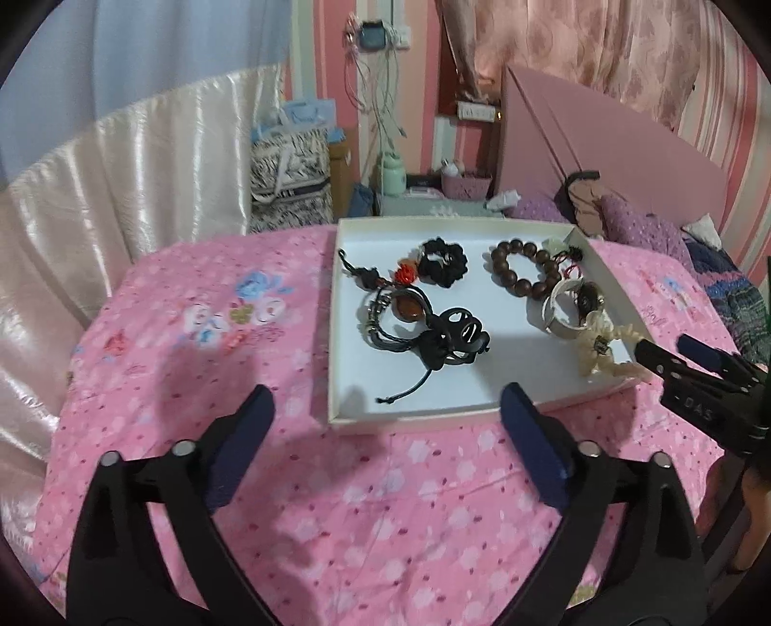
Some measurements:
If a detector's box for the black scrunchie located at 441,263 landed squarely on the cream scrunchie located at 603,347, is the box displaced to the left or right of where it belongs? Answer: right
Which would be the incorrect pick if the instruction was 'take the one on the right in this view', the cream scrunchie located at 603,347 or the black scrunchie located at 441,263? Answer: the black scrunchie
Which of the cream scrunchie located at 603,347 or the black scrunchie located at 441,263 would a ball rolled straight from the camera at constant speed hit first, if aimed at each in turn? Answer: the cream scrunchie
